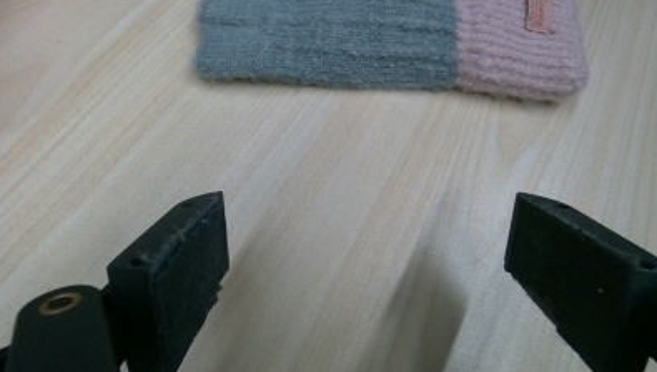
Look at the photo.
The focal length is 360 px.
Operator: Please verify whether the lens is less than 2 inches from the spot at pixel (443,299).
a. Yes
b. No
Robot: b.
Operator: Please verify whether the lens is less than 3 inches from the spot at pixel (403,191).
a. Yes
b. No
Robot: b.
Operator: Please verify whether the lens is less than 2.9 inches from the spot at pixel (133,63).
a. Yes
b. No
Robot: b.
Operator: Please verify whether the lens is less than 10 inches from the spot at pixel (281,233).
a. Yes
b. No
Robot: a.
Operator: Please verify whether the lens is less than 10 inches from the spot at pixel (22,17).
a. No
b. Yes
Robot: b.
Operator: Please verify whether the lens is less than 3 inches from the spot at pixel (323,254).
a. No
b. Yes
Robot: a.
